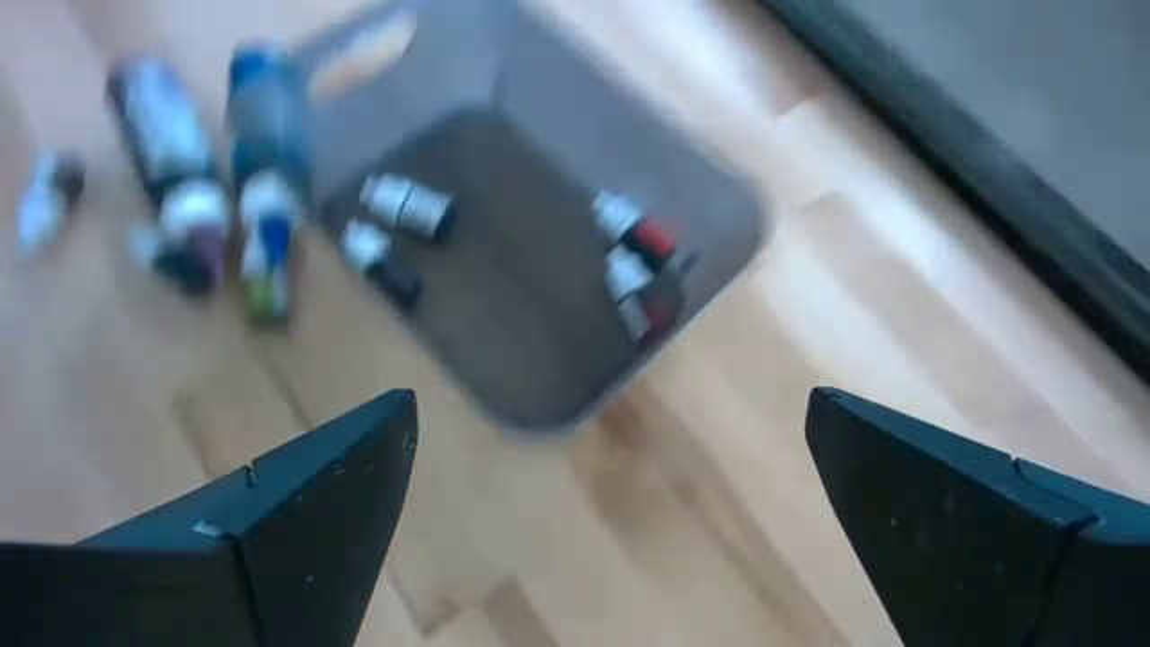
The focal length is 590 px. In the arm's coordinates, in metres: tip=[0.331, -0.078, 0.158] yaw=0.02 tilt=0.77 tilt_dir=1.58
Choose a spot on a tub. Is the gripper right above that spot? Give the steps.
Tub: pixel (538, 360)
Spot straight below the gripper: (592, 512)
Error right in the picture: about -0.026 m
Error up in the picture: about 0.071 m
Picture right, in the arm's axes = (cos(yaw), sin(yaw)) = (cos(0.02), sin(0.02)) = (1.000, 0.020)
Picture up, in the arm's axes = (-sin(yaw), cos(yaw)) = (-0.020, 1.000)
Move = error right * picture right + error up * picture up = -0.026 * (1.000, 0.020) + 0.071 * (-0.020, 1.000) = (-0.027, 0.070) m
Target = tip + move = (0.331, -0.078) + (-0.027, 0.070) = (0.304, -0.008) m
Length of the move = sqrt((-0.027)^2 + 0.070^2) = 0.075 m
Lined up (within 0.02 m)? 0.075 >= 0.02, so no
